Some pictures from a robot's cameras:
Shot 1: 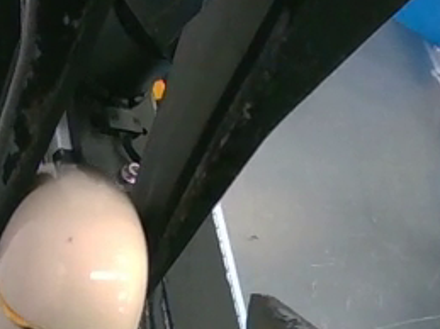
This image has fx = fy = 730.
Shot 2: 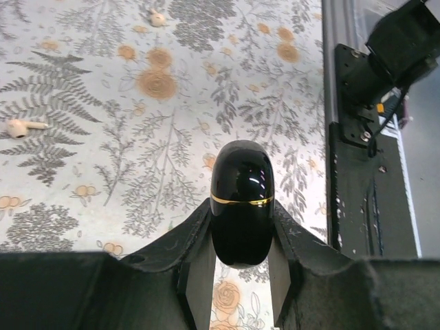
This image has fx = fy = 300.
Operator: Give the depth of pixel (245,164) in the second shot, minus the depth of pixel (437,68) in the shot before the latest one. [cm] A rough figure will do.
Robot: -78 cm.
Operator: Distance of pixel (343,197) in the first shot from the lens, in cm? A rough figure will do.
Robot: 65 cm.
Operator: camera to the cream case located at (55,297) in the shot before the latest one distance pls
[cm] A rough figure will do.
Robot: 10 cm.
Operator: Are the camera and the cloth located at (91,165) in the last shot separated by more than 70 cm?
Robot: No.
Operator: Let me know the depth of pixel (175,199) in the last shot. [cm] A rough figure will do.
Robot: 31 cm.
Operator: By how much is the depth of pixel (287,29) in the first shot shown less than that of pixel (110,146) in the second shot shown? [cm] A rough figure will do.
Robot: 21 cm.
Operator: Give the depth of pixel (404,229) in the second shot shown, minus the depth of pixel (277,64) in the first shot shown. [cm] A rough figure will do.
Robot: 26 cm.
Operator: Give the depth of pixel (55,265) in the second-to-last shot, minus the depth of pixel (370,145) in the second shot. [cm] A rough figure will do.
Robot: -31 cm.
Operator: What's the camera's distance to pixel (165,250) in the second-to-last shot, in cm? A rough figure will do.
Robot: 12 cm.
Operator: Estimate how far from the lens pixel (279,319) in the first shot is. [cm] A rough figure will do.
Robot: 13 cm.
